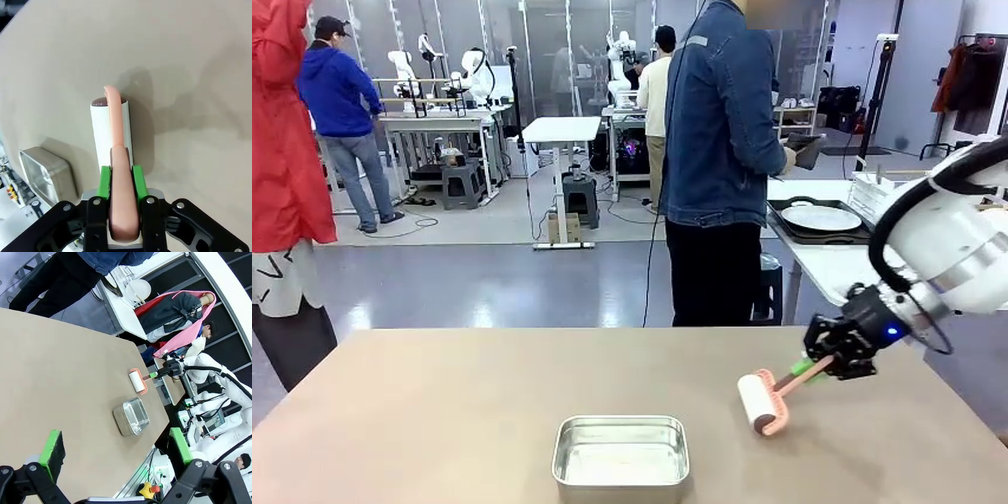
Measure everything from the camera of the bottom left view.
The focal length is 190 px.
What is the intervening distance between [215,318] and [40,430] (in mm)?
4834

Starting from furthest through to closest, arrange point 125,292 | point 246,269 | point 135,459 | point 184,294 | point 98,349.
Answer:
point 246,269 → point 184,294 → point 125,292 → point 98,349 → point 135,459

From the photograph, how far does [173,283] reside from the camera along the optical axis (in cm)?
459.5

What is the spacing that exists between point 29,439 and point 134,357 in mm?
895

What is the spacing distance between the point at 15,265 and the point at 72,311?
3.359 ft

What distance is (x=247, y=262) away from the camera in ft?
11.749

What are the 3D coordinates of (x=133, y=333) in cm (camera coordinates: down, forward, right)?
(-35.5, 148.5, 6.3)

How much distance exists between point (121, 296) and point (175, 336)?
32.78 inches

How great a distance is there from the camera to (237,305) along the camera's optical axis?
3.847 m

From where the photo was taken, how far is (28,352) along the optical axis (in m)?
0.445

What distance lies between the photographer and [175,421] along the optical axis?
2103 mm

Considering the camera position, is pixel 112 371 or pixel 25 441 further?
pixel 112 371

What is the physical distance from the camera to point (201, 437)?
272.7 cm

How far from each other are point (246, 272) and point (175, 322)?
12.090 ft

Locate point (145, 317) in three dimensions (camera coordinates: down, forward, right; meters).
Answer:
(-0.683, 2.077, 0.227)

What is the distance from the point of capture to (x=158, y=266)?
4.466m

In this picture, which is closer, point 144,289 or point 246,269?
point 144,289

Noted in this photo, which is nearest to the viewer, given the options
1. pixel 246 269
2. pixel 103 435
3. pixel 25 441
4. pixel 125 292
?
pixel 25 441

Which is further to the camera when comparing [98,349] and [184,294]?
[184,294]

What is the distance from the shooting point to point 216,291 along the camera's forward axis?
4094mm

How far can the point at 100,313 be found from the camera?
3344mm

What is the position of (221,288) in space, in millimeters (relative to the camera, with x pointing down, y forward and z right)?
(-2199, 3954, 2381)

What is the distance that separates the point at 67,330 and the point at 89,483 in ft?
1.646
